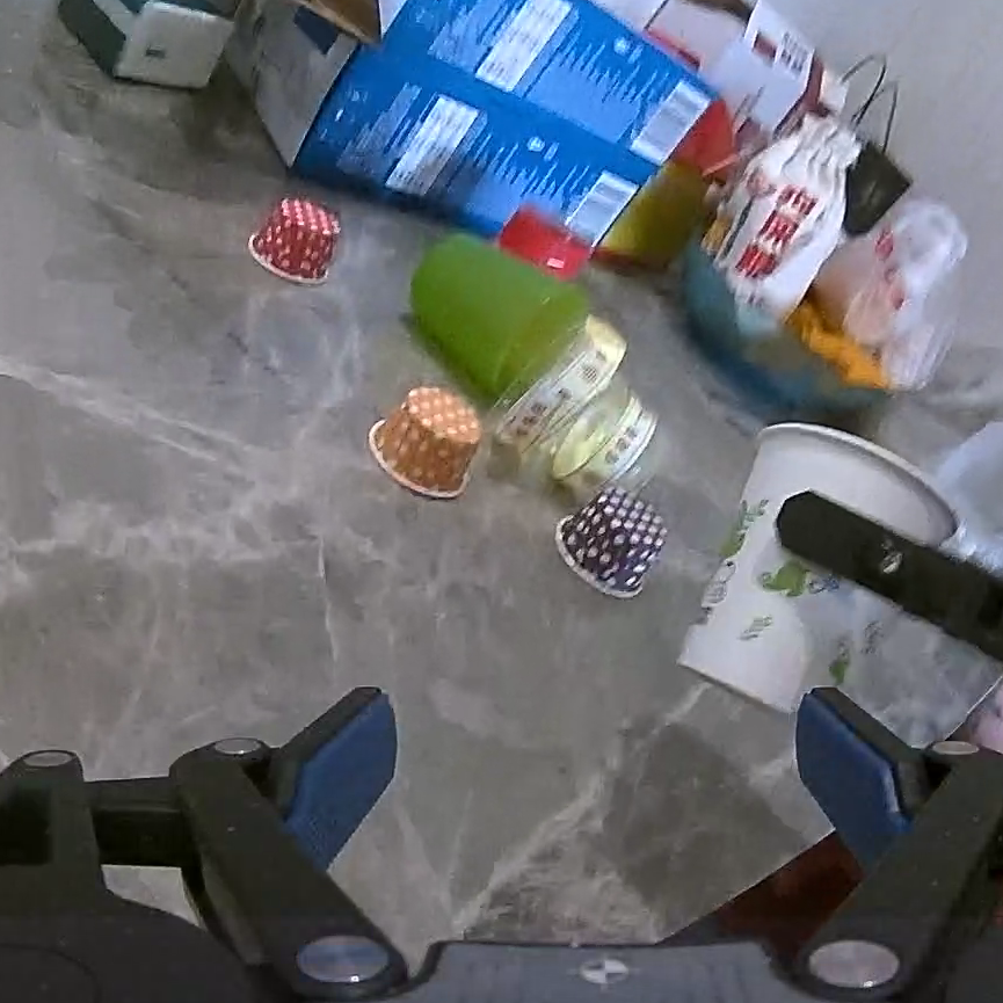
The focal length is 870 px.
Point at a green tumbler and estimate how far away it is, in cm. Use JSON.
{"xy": [493, 311], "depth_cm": 44.9}
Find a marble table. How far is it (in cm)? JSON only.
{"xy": [133, 520], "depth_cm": 26.3}
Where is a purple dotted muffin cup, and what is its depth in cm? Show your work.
Position in the image: (615, 539)
Opposite edges: (584, 582), (638, 496)
Size in pixels = √((638 − 584)² + (582 − 496)²) = 102 px
Actual size ≈ 4.9 cm
Depth = focal length × actual size / size in pixels = 870 × 4.9 / 102 = 41.8 cm
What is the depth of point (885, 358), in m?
0.783
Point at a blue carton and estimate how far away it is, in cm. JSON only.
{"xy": [481, 91], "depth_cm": 57.4}
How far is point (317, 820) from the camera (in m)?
0.102
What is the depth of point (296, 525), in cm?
31.2
